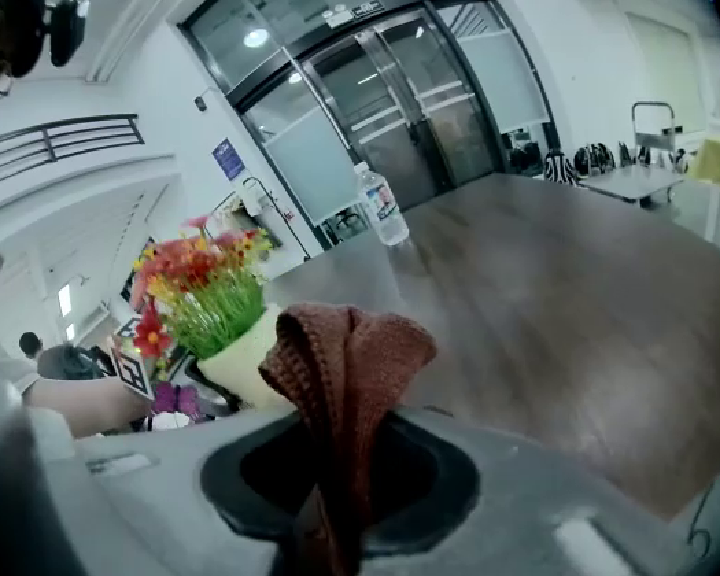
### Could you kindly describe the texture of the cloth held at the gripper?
The cloth has a knitted, waffle-like texture.

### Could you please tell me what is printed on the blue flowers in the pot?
The flowers are red, pink and yellow, not blue.

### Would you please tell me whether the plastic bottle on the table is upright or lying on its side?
The plastic bottle is standing upright.

### Give me the depth of pixel (380, 136). (in meters) Number only.
2.12

### What's the depth of pixel (429, 191) in this frame? (in meters) Number only.
2.43

### What distance separates the brown knitted cloth at (343, 383) from the camera? (in meters) Number only.
0.08

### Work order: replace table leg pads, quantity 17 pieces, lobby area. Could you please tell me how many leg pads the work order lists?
The work order lists 17 pieces.

